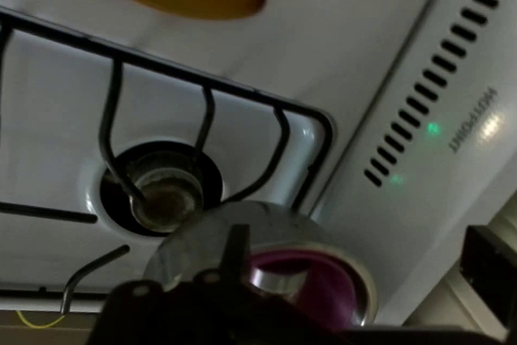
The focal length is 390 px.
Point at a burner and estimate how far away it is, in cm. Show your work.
Location: (178, 184)
Opposite edges: (108, 215), (207, 156)
Apparent span = sqrt((207 - 108)^2 + (215 - 156)^2) = 115 px
Physical span ≈ 10.1 cm
Depth = focal length * physical span / apparent span = 390 * 10.1 / 115 = 34.3 cm
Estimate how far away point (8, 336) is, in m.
1.392
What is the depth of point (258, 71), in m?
0.278
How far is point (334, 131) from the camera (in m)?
0.332
